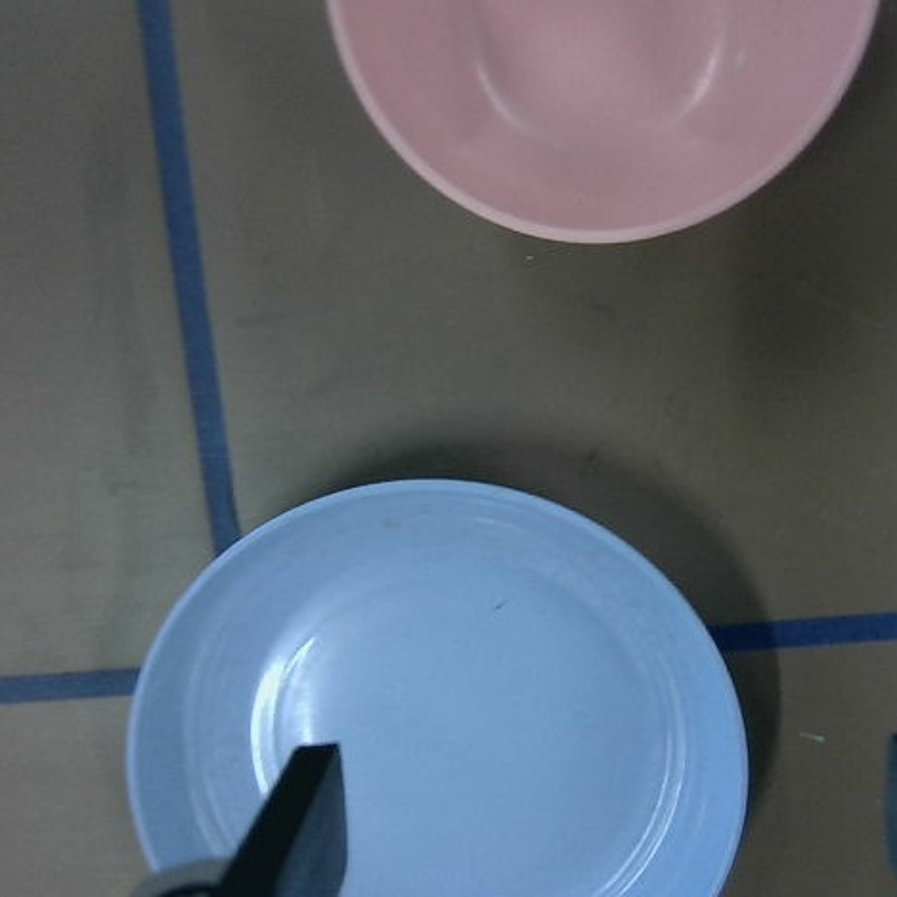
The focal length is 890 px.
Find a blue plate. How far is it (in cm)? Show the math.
Pixel: (440, 689)
Edge pixels: (136, 688), (735, 688)
Size in the image = 735 - 136 = 599 px
Real size ≈ 19.1 cm
Depth = focal length * real size / size in the image = 890 * 19.1 / 599 = 28.4 cm
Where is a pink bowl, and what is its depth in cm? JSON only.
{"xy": [597, 94], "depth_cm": 27.0}
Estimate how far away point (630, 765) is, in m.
0.306
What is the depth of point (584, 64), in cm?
26.9
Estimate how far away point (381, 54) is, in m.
0.239
